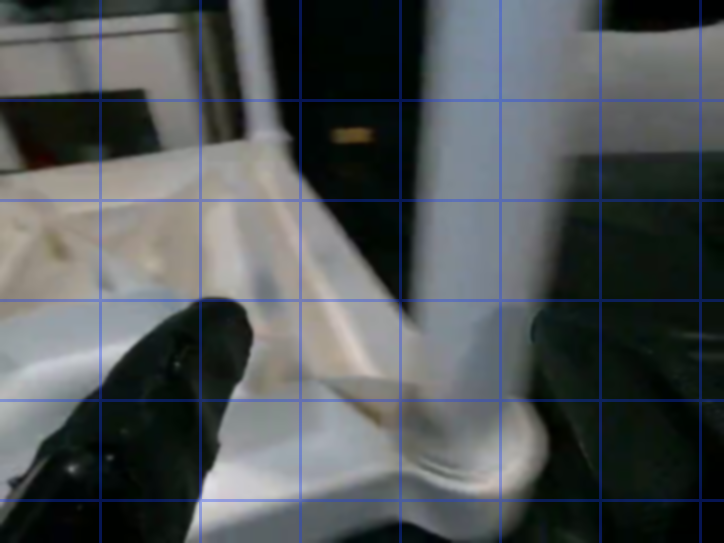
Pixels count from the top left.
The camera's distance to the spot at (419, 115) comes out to 63.3 centimeters.
